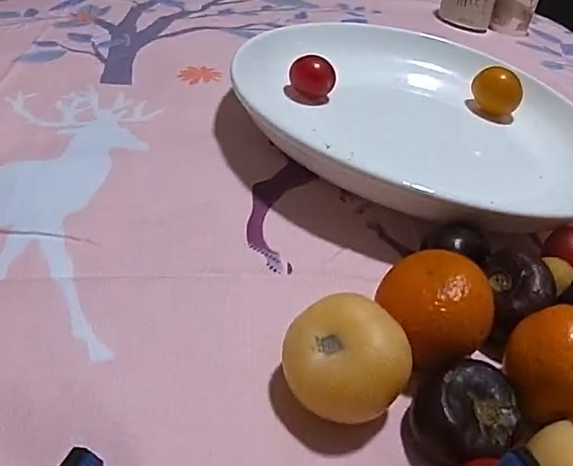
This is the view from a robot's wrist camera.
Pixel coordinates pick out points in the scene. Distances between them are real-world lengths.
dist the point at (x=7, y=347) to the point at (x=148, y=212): 9.7 cm.
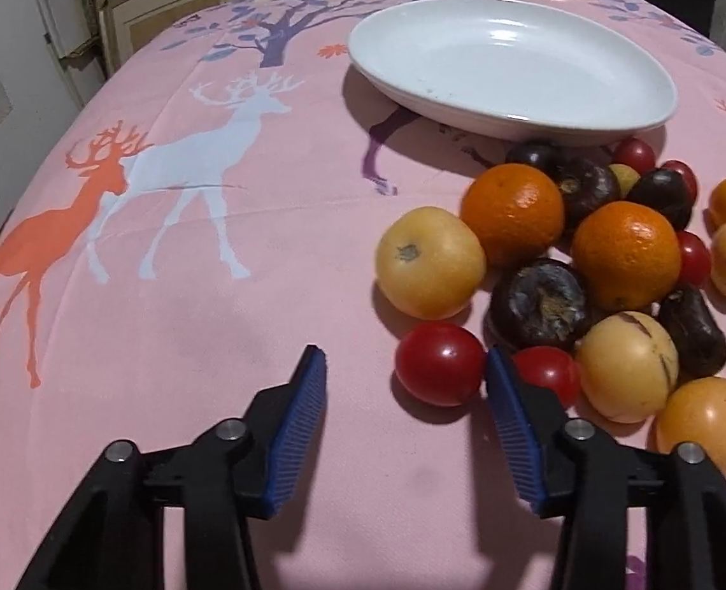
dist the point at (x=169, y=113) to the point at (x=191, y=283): 19.7 cm.
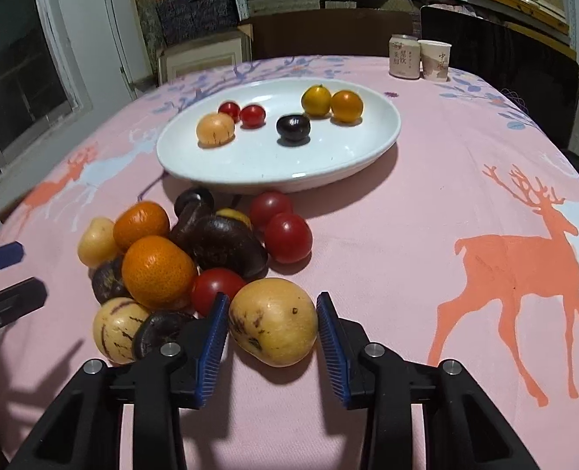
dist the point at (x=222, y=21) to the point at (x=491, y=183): 162.5 cm.
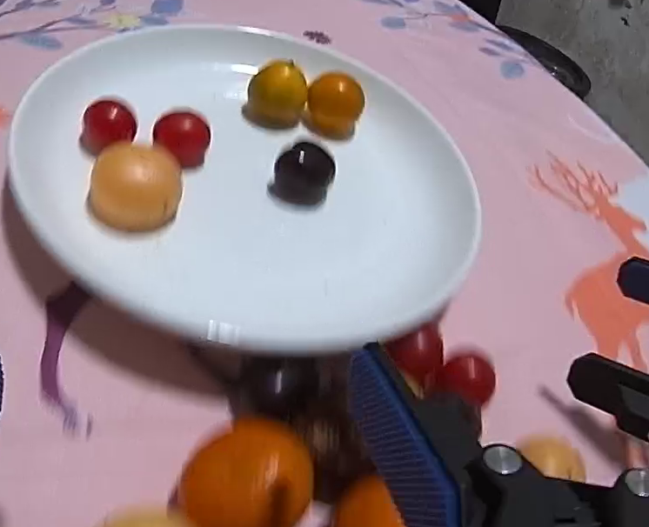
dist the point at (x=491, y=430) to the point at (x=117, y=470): 16.7 cm.
